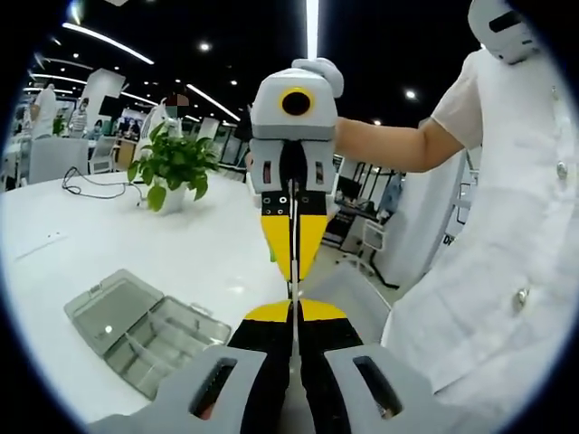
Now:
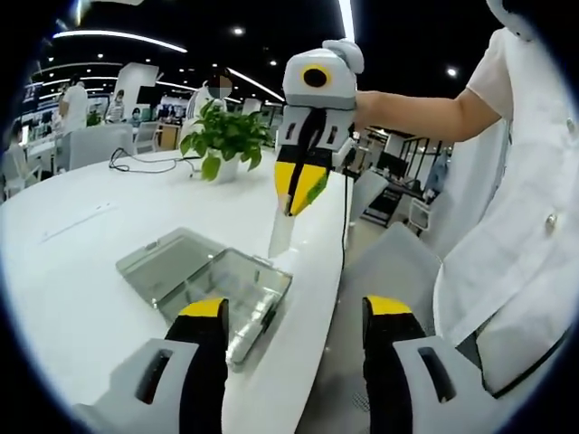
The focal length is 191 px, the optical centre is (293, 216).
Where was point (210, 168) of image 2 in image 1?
[155, 198]
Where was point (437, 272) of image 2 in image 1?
[385, 320]
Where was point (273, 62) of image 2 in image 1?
[234, 82]
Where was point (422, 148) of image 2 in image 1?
[377, 169]
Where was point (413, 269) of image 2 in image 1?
[362, 316]
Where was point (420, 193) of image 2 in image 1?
[373, 214]
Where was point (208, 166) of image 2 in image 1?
[154, 196]
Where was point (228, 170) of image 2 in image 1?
[174, 199]
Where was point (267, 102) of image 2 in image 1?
[224, 122]
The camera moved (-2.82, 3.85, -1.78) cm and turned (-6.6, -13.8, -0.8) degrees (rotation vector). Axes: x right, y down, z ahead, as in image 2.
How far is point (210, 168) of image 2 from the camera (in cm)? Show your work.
In image 1: (155, 198)
Lens distortion: too large to triangulate
Depth by eye ≈ 61.7 cm
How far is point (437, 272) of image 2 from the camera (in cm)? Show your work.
In image 1: (385, 320)
Lens distortion: too large to triangulate
Depth by eye ≈ 18.9 cm
